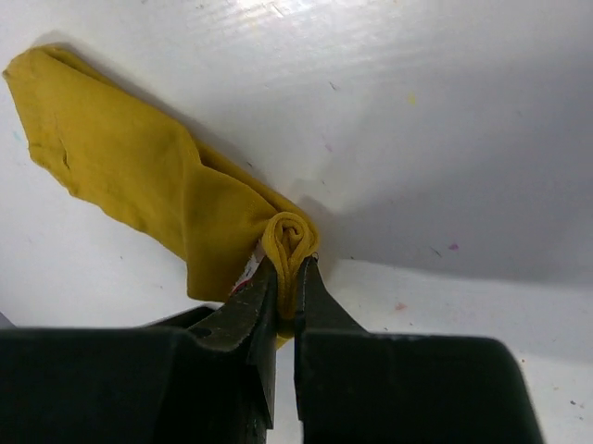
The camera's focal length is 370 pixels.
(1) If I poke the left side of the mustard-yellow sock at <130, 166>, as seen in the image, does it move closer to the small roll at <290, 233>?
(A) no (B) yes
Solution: (B) yes
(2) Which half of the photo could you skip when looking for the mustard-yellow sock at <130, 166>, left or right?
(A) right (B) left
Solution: (A) right
